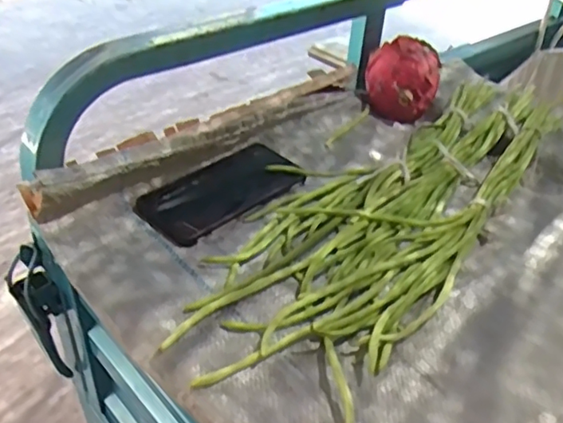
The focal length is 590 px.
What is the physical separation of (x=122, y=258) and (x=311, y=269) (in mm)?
164

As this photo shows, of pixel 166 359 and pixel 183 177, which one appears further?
pixel 183 177

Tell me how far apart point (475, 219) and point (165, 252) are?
11.68 inches

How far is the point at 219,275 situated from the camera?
50.3cm

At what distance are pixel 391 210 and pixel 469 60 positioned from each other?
1.536ft

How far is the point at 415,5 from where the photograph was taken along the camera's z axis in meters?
2.669

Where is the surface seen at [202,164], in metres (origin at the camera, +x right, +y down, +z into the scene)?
(-0.085, -0.050, 0.627)

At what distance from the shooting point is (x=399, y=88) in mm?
723

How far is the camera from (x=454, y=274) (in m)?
0.513

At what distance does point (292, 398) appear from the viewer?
0.412m

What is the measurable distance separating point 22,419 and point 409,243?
1124 millimetres

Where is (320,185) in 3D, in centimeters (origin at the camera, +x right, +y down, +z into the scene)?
(4.1, -2.7, 62.1)

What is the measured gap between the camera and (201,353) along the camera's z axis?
44.1 centimetres

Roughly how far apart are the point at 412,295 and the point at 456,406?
102 millimetres

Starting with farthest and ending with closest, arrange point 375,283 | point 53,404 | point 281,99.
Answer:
point 53,404, point 281,99, point 375,283

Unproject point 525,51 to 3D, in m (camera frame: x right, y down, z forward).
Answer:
(0.450, -0.294, 1.084)

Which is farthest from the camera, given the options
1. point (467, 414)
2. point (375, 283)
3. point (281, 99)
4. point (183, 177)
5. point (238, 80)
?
point (238, 80)

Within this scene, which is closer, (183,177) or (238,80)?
(183,177)

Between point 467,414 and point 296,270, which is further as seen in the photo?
point 296,270

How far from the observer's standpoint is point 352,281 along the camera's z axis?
1.651 feet

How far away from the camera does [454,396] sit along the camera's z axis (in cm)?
42.5

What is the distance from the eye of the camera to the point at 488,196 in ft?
1.955

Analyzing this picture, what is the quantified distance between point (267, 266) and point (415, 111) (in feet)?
1.115
